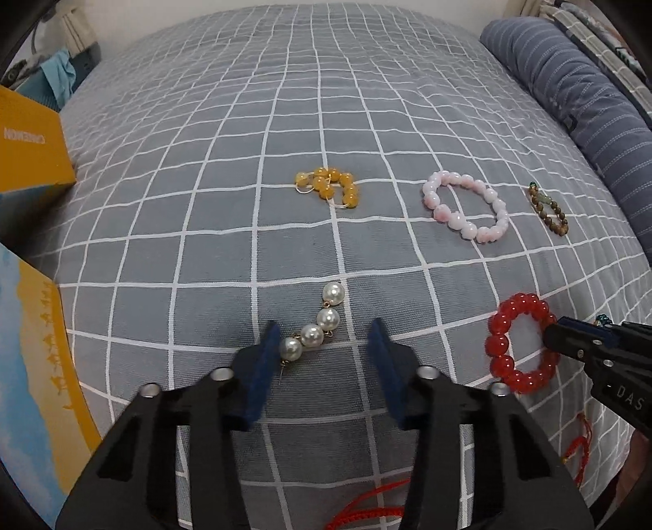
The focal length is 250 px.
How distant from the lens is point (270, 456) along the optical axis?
3.72 inches

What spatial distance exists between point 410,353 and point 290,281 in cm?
7.4

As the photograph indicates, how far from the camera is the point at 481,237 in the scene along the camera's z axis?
152 millimetres

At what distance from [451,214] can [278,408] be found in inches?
6.33

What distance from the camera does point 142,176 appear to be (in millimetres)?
174

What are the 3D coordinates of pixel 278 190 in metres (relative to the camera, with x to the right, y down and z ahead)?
(-0.031, -0.054, 0.167)

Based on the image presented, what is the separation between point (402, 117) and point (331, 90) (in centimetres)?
9.7

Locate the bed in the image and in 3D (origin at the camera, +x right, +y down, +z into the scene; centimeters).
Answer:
(367, 102), at (5.0, -18.9, 23.9)

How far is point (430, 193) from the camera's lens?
0.16 m

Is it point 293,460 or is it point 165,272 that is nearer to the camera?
point 293,460

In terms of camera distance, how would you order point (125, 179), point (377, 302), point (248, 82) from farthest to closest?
point (248, 82) → point (125, 179) → point (377, 302)

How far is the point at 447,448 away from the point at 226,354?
0.11 meters

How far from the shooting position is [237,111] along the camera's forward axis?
0.22 meters

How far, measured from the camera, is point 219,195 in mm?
163

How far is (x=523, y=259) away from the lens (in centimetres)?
14.7

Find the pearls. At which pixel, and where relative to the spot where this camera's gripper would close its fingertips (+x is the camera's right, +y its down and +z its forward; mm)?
(316, 326), offset (-3, -6, -10)

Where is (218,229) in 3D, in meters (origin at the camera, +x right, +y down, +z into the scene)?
(-0.068, -0.024, 0.150)

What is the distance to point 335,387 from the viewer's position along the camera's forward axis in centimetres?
11.0

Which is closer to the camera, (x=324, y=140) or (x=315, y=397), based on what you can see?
(x=315, y=397)
